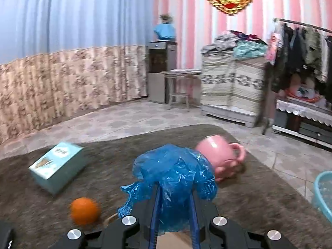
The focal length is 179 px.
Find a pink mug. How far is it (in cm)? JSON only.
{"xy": [220, 159], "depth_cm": 31.0}
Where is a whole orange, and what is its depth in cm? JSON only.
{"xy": [84, 210], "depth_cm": 21.9}
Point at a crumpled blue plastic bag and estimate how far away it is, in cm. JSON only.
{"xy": [173, 179], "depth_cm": 11.2}
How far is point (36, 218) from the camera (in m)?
0.212
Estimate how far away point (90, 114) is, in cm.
231.3
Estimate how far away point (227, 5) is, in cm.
187.8
